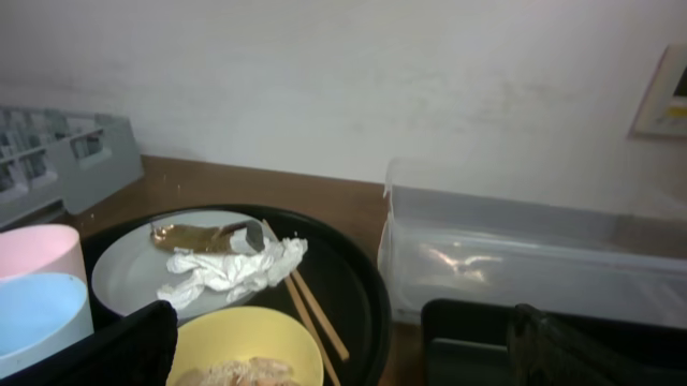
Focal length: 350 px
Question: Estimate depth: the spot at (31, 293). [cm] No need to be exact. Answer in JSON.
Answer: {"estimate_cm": 24}

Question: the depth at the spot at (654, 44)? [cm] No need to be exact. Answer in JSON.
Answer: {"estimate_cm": 47}

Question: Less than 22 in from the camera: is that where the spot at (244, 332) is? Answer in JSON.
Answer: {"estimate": true}

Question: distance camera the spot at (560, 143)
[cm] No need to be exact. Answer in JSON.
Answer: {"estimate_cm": 55}

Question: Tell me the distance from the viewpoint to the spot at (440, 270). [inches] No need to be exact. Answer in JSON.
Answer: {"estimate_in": 14}

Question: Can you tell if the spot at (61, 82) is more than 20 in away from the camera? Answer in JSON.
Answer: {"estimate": true}

